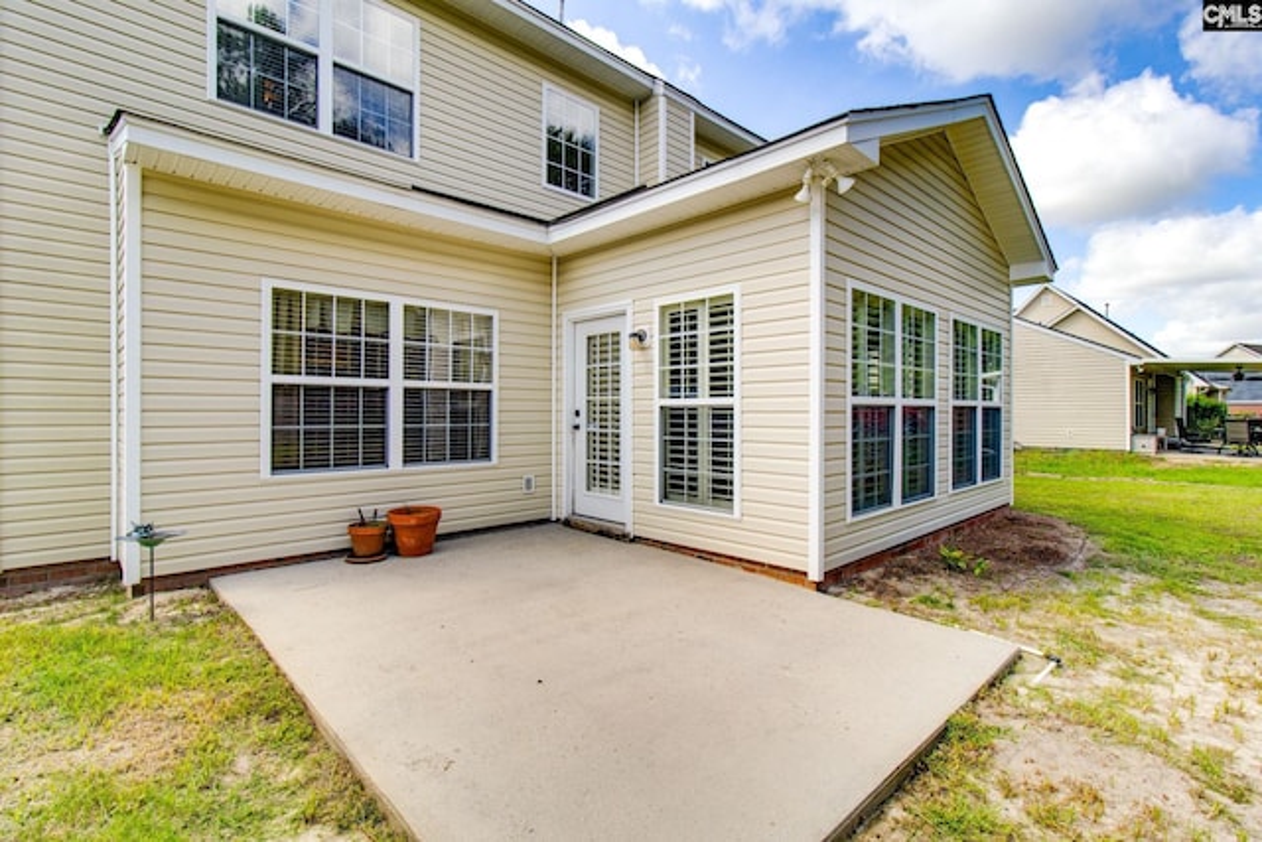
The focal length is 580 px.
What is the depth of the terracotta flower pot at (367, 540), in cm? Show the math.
Opposite edges: (347, 532), (387, 532)
True span ~ 32.3 cm
Span in the image = 387 - 347 = 40 px
Depth = focal length * true span / span in the image = 580 * 32.3 / 40 = 468.4 cm
